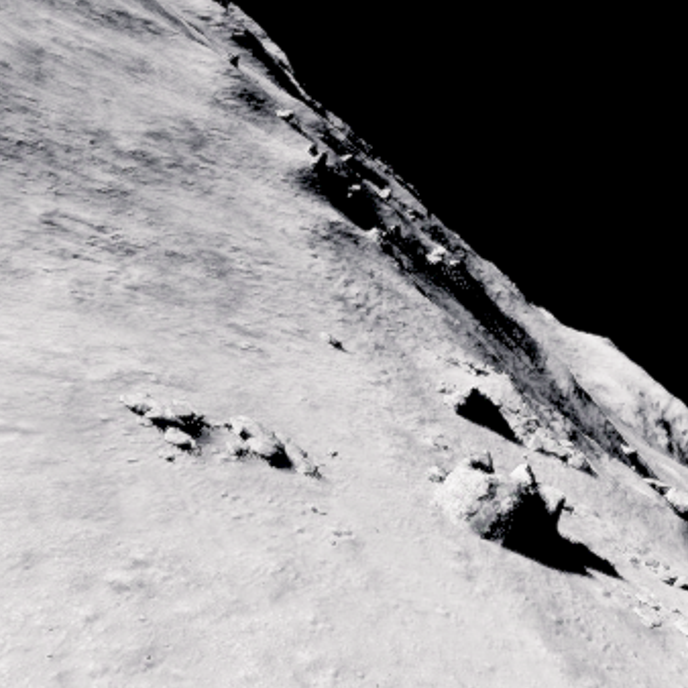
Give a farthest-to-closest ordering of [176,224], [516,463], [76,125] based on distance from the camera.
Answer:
1. [76,125]
2. [176,224]
3. [516,463]

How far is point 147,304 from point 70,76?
44995 millimetres

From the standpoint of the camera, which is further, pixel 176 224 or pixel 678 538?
pixel 176 224

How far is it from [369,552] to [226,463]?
5.07 meters

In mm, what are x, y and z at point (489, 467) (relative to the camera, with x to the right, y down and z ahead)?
(5865, 5065, 26660)

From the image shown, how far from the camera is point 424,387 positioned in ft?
160

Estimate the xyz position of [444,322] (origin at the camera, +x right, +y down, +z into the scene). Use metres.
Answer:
(11.84, -2.36, 78.64)

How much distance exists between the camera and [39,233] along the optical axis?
3243 centimetres

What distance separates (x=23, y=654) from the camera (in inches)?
368

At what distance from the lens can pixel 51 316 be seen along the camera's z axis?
2444 centimetres

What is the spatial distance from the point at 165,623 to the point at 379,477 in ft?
47.4

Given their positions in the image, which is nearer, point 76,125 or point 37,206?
point 37,206

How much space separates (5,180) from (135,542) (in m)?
29.2

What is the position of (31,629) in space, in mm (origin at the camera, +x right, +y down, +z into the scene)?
(-4975, 4562, 9871)

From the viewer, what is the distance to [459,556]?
2087 cm

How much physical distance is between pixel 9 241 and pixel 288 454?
17313mm

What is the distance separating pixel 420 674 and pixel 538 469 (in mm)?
31677

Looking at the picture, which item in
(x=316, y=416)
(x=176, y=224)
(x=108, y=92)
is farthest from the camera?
(x=108, y=92)

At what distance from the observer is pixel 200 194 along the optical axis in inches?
2354

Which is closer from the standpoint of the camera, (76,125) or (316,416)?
(316,416)

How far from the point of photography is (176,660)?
34.8ft

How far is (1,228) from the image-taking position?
2981cm

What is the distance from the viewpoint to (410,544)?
2002 cm
